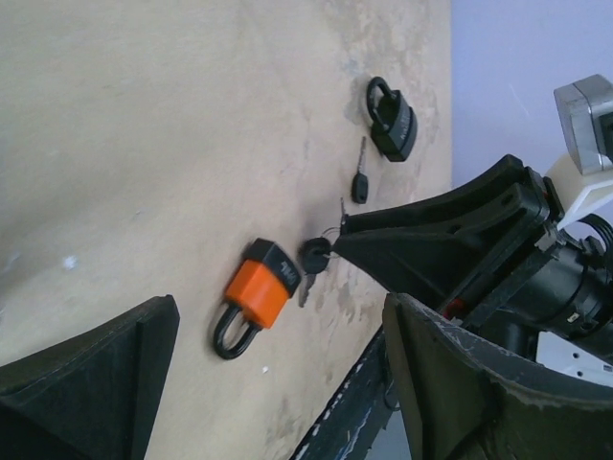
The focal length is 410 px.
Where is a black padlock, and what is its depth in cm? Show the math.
Location: (394, 128)
Endpoints: (387, 85), (398, 161)
Size in pixels = √((398 - 387)² + (161 - 85)²) = 77 px
Actual size ≈ 7.4 cm
Distance = focal length · actual size / size in pixels = 410 · 7.4 / 77 = 39.4 cm
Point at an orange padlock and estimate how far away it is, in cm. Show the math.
Location: (261, 289)
Endpoints: (226, 358), (281, 249)
Size in pixels = √((281 - 226)² + (358 - 249)²) = 122 px
Actual size ≈ 7.3 cm
Distance = focal length · actual size / size in pixels = 410 · 7.3 / 122 = 24.5 cm
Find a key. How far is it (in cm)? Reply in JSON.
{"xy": [360, 179], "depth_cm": 38.0}
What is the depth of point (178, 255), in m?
0.215
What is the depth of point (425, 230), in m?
0.249
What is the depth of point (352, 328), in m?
0.412
